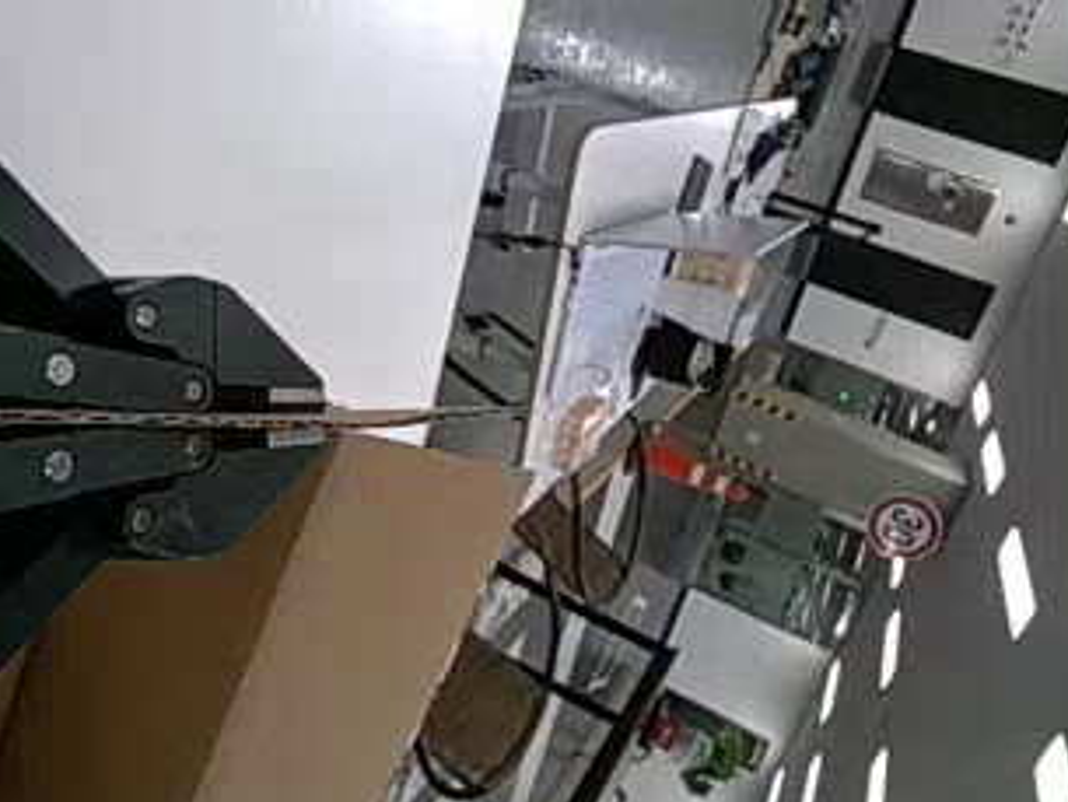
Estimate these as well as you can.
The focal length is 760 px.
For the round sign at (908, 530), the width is 0.44 meters.
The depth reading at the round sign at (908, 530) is 4.82 meters.
